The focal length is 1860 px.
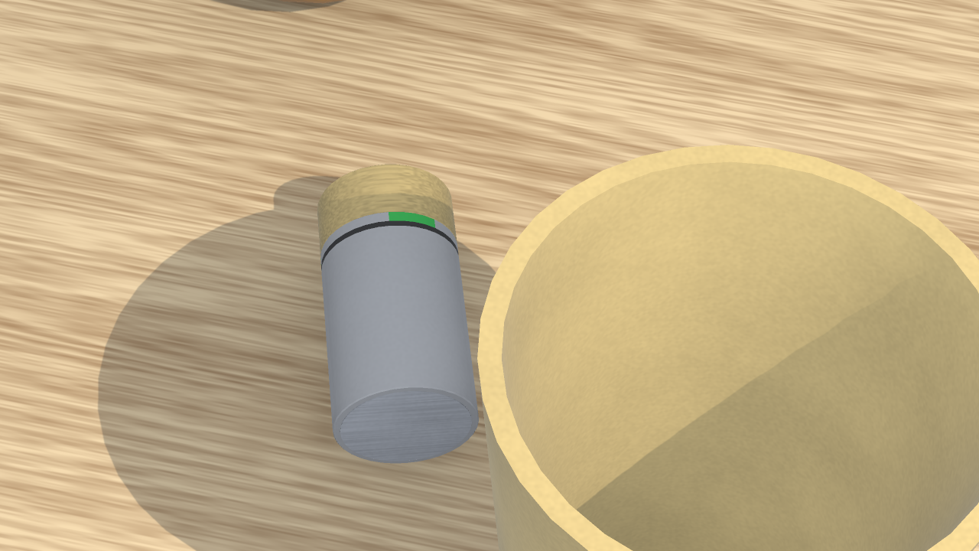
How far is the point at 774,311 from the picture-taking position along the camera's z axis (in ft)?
0.89

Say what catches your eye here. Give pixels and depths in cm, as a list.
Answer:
- battery [395,316]: 32.8 cm

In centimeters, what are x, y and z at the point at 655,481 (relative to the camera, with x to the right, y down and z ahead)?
(2.7, 3.4, 30.5)

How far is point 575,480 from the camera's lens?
0.29 m

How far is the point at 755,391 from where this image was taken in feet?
0.93

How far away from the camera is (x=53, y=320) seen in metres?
0.36

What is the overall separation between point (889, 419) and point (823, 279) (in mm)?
23

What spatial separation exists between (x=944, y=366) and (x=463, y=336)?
0.11 metres

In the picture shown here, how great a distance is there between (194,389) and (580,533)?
0.483 feet

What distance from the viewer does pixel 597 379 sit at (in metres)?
0.28

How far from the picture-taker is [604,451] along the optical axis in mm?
294

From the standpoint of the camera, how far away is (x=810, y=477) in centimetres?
29.0

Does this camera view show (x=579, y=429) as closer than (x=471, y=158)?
Yes

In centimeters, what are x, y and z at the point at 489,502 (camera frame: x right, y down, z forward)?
(0.0, 4.1, 33.7)

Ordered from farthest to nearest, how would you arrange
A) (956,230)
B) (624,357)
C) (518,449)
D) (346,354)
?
1. (956,230)
2. (346,354)
3. (624,357)
4. (518,449)

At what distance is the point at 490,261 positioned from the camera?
14.51 inches

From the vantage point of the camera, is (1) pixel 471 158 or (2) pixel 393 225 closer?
(2) pixel 393 225
